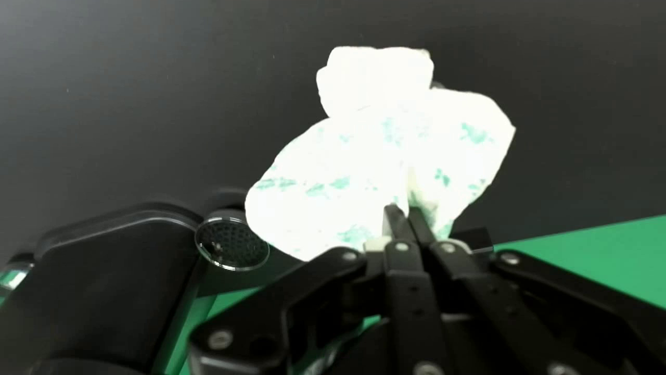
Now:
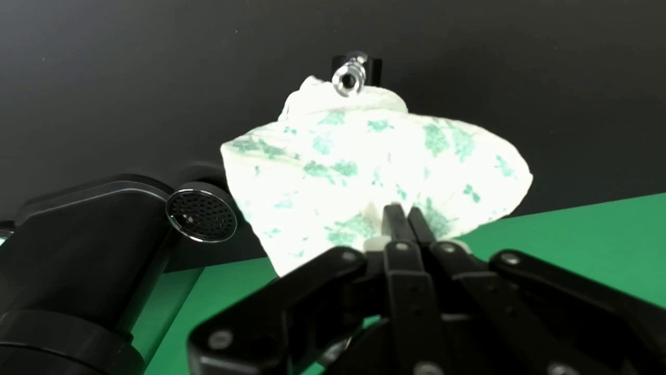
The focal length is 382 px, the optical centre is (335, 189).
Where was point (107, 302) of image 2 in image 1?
[142, 344]
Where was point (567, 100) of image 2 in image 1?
[620, 114]
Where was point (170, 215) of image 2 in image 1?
[200, 244]
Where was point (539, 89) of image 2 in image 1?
[591, 103]
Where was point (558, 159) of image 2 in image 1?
[607, 175]
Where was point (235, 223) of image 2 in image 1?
[268, 250]
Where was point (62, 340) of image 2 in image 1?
out of view
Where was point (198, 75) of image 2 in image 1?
[230, 100]
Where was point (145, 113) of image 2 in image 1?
[173, 140]
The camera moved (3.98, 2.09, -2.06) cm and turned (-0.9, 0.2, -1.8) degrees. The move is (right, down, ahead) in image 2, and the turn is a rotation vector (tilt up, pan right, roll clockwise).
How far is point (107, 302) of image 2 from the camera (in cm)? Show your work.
In image 1: (142, 344)
Lens distortion: small
Without the rotation = (142, 344) rotated by (0.9, -0.2, 1.8) degrees = (137, 331)
Parallax in x = 137 − 107 = 30 px
Pixels from centre = 137 − 335 = -198 px
Depth = (focal length × move right − pixels from centre × move ahead) ÷ parallax = (382 × 3.98 − (-198) × (-2.06)) ÷ 30 = (1520.36 − 407.88) ÷ 30 = 1112.48 ÷ 30 = 37.1 cm
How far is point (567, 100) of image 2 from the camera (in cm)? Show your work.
In image 1: (620, 114)
Lens distortion: small
Without the rotation = (620, 114) rotated by (0.9, -0.2, 1.8) degrees = (621, 117)
Parallax in x = 621 − 567 = 54 px
Pixels from centre = 621 − 335 = 286 px
Depth = (focal length × move right − pixels from centre × move ahead) ÷ parallax = (382 × 3.98 − 286 × (-2.06)) ÷ 54 = (1520.36 − (-589.16)) ÷ 54 = 2109.52 ÷ 54 = 39.1 cm
